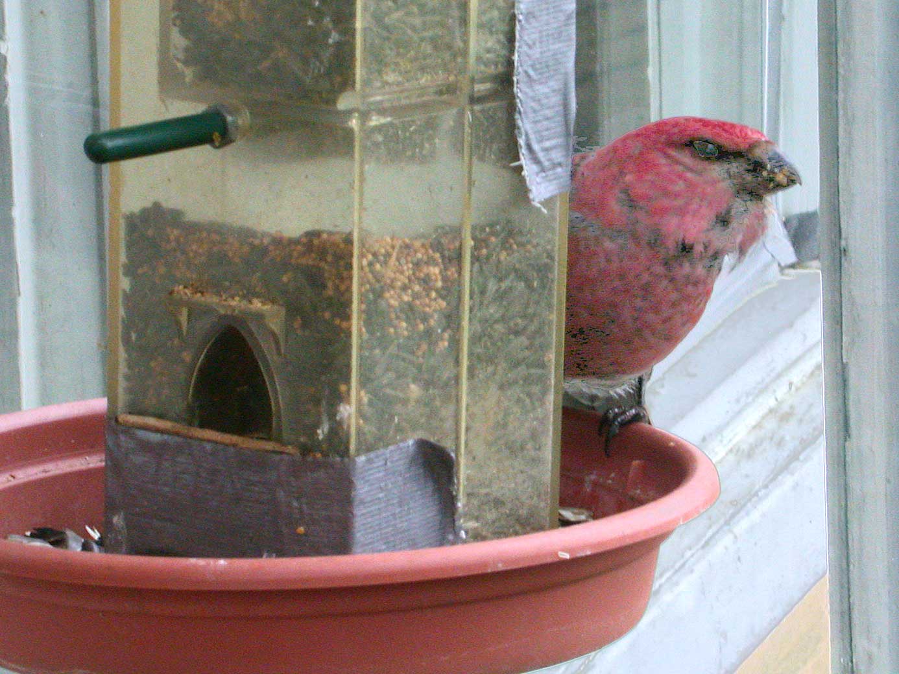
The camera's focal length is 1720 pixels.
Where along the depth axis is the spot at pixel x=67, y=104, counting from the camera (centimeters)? The spot at pixel x=67, y=104 sits about 56.2 centimeters away.
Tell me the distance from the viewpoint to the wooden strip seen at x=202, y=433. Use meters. The camera is 0.365 meters from the wooden strip seen at x=202, y=433.
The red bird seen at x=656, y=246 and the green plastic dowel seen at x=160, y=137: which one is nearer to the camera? The green plastic dowel is nearer the lens.
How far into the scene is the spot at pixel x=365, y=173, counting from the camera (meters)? About 0.348 meters from the camera.
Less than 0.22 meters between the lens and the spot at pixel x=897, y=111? No
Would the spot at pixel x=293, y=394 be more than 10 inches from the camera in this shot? Yes
